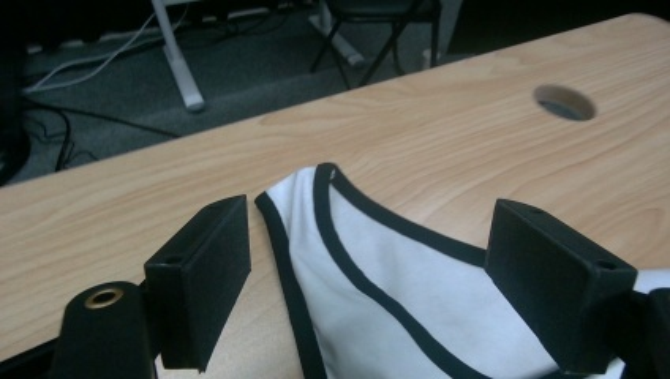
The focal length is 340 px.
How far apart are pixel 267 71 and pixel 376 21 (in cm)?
65.4

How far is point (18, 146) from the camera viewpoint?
1.13m

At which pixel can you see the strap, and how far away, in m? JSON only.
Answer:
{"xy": [332, 229], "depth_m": 0.180}

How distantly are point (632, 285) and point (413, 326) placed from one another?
10.0 cm

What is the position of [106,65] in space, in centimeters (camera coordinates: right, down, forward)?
(-101.0, -55.2, 150.9)

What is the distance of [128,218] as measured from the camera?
189mm

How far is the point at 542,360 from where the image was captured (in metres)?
0.15

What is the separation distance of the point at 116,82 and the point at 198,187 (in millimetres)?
1552

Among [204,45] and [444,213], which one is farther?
[204,45]

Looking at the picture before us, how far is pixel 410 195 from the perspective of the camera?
21.0 cm

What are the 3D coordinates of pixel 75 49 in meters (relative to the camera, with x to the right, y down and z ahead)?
(-1.214, -0.657, 1.592)

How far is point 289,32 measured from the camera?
1.76 metres

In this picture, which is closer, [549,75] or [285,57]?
[549,75]

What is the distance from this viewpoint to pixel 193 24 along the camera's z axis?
5.719 feet

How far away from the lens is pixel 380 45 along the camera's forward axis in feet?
5.36

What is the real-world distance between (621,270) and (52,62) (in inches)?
80.51

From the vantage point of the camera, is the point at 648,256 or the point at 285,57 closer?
the point at 648,256

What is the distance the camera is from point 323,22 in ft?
5.55
